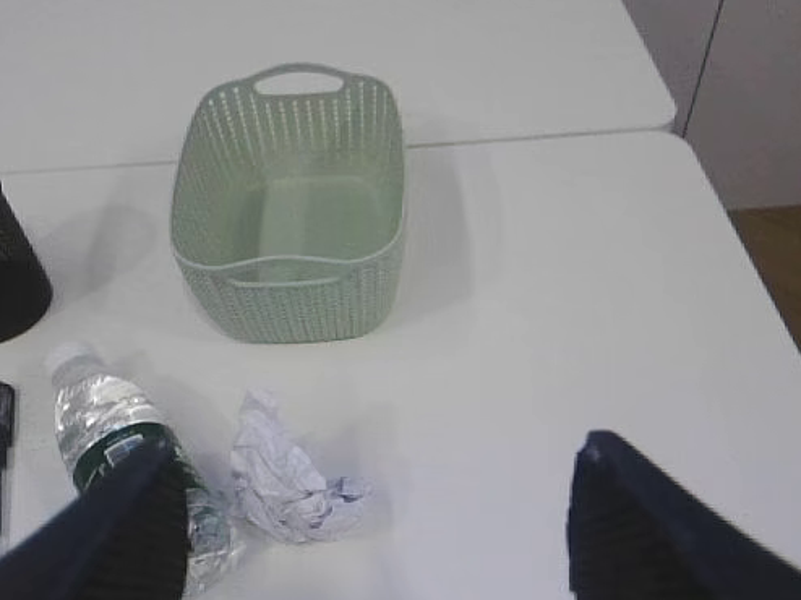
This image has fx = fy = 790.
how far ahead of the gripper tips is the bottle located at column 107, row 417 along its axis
About 28.7 cm.
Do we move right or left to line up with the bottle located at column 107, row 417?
Left.
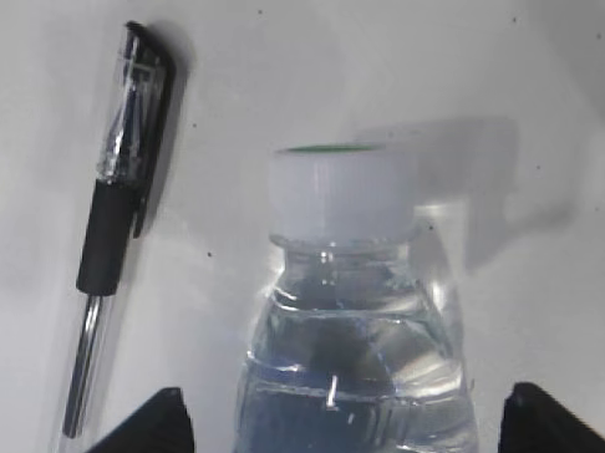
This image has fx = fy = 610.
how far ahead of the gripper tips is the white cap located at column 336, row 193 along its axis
About 5.5 cm.
